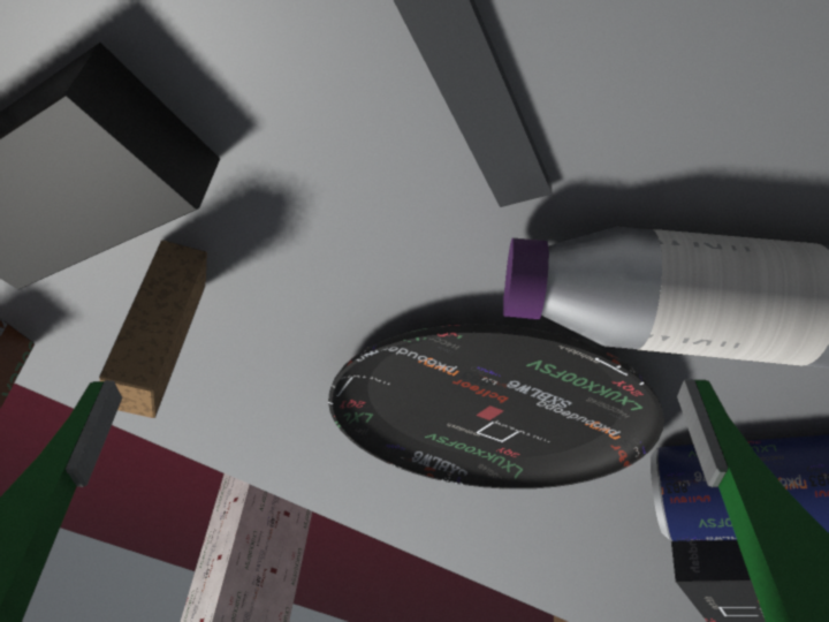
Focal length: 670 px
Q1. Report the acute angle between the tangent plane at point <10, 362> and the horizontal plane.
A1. 90°.

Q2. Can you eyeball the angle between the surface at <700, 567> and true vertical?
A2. 0°.

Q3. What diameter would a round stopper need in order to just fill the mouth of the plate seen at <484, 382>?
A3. 0.177 m.

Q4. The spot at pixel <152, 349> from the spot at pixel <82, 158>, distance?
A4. 0.080 m.

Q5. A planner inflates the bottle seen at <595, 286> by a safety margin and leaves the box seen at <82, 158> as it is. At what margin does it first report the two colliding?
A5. 0.113 m.

